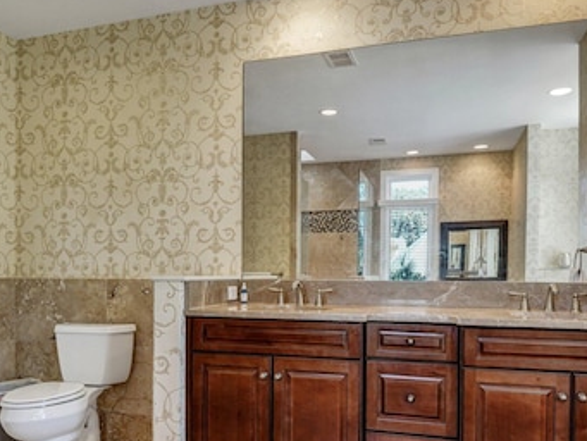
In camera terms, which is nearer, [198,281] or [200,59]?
[198,281]

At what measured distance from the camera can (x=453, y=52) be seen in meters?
2.67

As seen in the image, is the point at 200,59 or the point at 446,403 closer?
the point at 446,403

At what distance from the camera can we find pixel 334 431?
81.3 inches

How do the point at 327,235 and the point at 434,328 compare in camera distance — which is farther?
the point at 327,235

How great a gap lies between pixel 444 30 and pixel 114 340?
2.36 m

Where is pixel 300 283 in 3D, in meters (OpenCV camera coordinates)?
(0.03, 0.35, 2.76)

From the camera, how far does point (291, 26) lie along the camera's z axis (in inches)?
114

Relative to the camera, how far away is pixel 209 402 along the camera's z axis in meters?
2.22

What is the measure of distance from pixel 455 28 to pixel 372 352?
1.63m

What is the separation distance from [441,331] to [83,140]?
7.94 ft

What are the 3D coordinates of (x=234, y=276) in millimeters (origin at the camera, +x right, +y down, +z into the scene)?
(-331, 319, 2831)

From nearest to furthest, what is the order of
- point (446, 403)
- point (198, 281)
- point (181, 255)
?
1. point (446, 403)
2. point (198, 281)
3. point (181, 255)

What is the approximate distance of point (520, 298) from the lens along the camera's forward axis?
2.49m

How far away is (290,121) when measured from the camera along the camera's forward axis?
289 centimetres

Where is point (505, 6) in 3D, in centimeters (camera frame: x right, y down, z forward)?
(99, -99, 262)

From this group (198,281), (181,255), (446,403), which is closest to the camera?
(446,403)

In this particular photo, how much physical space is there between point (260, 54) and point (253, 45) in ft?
0.22

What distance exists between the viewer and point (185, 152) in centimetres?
300

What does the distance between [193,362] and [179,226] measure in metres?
0.96

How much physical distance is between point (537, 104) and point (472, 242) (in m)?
0.70

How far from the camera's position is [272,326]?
219 centimetres

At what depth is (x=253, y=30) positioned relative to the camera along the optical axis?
9.68 feet
